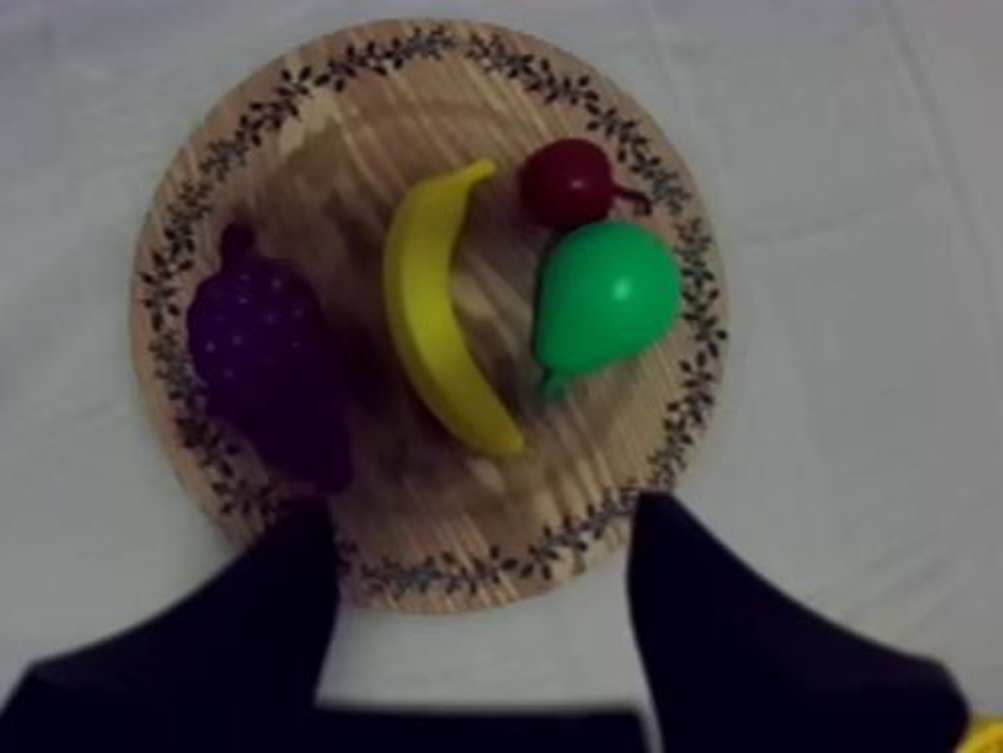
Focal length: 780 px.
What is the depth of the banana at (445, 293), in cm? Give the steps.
Physical span ~ 12.7 cm
Edge pixels: (433, 177), (461, 442)
Apparent span = sqrt((461 - 433)**2 + (442 - 177)**2) = 266 px
Distance from the camera = focal length * physical span / apparent span = 780 * 12.7 / 266 = 37.2 cm
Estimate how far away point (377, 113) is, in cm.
37.9
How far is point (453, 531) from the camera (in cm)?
37.8
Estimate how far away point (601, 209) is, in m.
0.365
